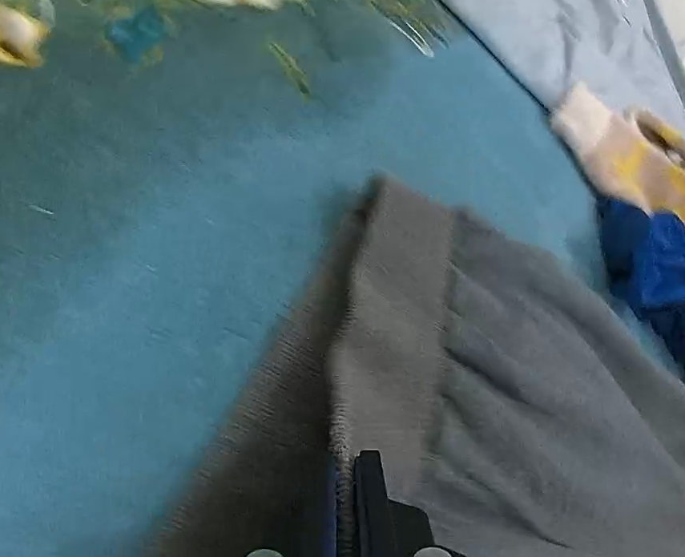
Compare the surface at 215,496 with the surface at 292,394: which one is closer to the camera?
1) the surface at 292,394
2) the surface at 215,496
2

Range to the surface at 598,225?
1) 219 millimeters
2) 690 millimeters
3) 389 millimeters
3

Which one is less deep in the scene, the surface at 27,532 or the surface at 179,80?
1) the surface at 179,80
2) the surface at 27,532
2

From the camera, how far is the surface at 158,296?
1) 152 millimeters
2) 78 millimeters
1

